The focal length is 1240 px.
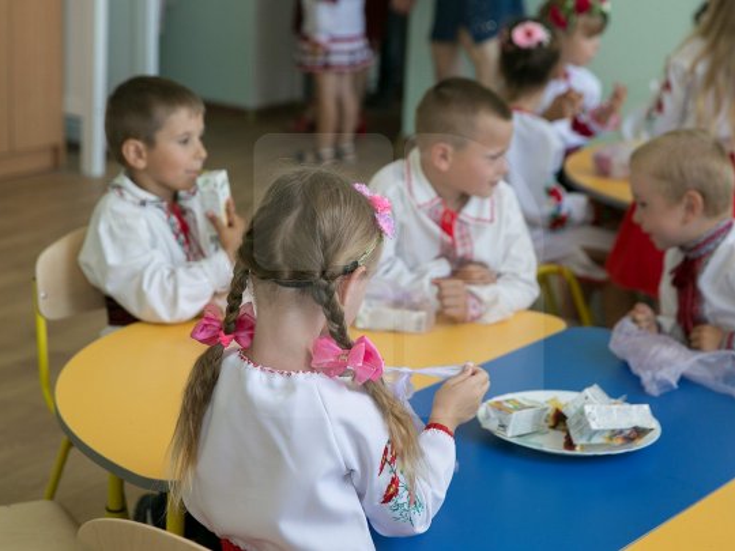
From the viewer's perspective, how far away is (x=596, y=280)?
12.3ft

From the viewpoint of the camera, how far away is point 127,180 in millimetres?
2660

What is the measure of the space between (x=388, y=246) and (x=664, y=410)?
74 cm

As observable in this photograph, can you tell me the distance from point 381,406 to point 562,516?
0.32 m

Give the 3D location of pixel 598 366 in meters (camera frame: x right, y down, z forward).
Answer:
(0.43, 0.17, 2.31)

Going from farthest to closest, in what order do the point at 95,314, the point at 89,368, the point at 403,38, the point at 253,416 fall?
the point at 403,38 → the point at 95,314 → the point at 89,368 → the point at 253,416

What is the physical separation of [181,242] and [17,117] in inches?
131

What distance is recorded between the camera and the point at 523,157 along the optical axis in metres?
3.91

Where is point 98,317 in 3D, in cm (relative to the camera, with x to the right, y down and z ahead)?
(-91, 14, 424)

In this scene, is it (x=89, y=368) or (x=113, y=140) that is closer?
(x=89, y=368)

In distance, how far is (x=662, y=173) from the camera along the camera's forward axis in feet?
8.01

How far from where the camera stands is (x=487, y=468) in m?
1.86

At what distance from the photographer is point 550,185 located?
393cm

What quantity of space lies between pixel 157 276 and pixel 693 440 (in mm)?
1092

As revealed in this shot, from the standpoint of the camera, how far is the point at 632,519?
5.69 ft

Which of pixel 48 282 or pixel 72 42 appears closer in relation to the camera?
pixel 48 282

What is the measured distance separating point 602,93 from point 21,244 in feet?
9.66

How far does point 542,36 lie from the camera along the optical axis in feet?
13.1

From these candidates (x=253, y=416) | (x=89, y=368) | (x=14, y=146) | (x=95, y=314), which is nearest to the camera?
(x=253, y=416)

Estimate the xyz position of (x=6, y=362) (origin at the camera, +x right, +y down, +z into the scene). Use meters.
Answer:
(-1.11, 0.27, 3.83)

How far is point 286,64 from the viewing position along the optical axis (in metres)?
7.61

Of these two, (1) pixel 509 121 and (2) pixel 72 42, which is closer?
(1) pixel 509 121

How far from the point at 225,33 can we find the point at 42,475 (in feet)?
15.3
